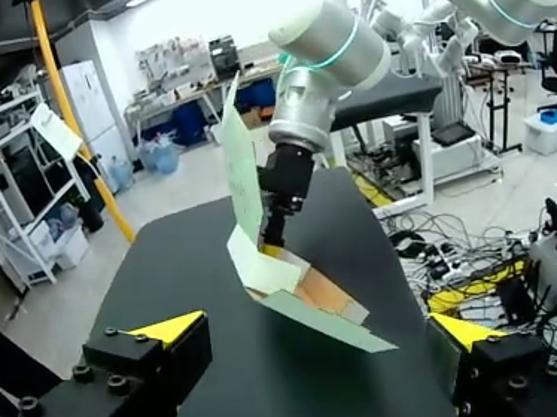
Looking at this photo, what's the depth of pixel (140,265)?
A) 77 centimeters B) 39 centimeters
A) 77 centimeters
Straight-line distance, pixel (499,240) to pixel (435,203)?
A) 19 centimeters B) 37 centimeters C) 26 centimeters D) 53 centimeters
D) 53 centimeters
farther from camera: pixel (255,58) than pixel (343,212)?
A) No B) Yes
B) Yes
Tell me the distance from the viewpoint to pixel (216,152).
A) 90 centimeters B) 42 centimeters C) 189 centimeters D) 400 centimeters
D) 400 centimeters
